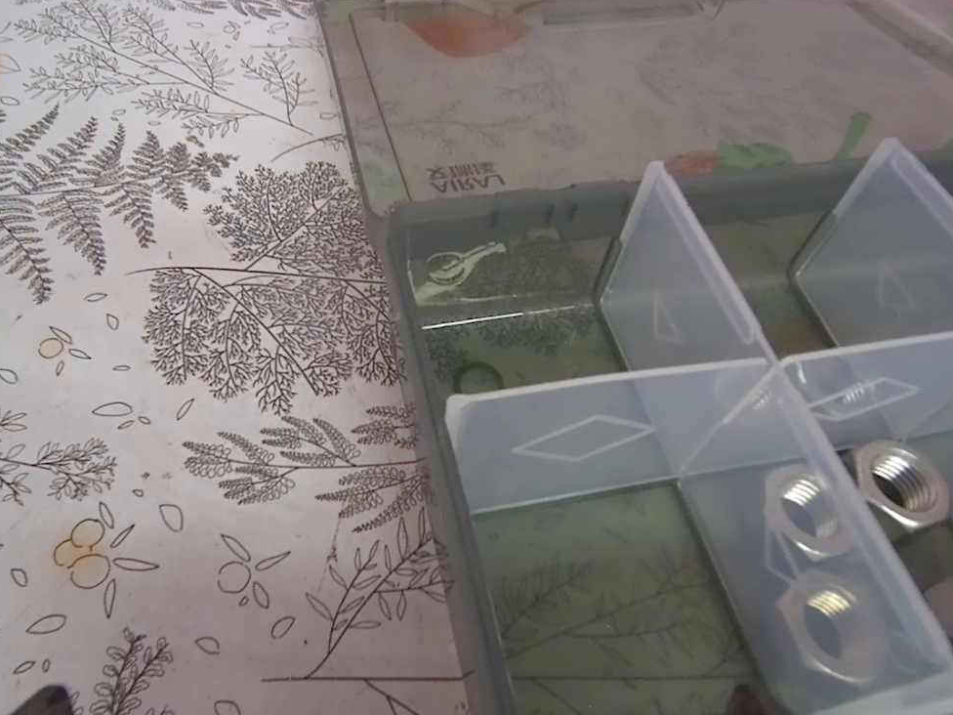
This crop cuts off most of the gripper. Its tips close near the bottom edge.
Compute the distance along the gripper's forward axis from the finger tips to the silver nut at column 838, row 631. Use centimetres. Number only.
2.8
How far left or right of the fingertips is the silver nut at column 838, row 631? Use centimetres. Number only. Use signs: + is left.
-8.4
